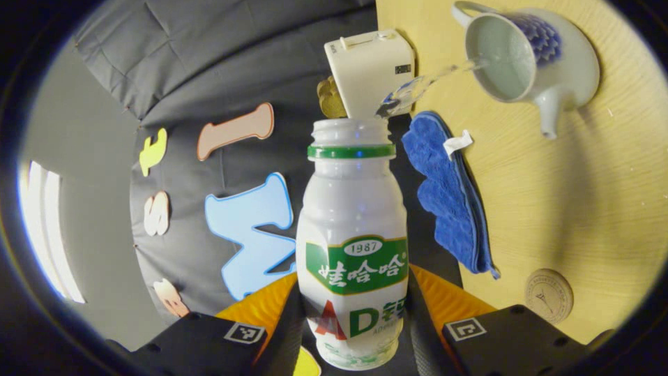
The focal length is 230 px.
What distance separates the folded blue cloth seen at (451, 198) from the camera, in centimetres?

around 30.3 cm

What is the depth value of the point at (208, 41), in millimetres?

around 505 mm

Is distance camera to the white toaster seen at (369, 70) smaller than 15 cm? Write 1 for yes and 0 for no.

0

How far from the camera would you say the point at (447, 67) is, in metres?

around 0.242 m

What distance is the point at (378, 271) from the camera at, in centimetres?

around 8.9 cm

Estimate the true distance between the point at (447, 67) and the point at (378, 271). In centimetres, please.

around 31.2 cm

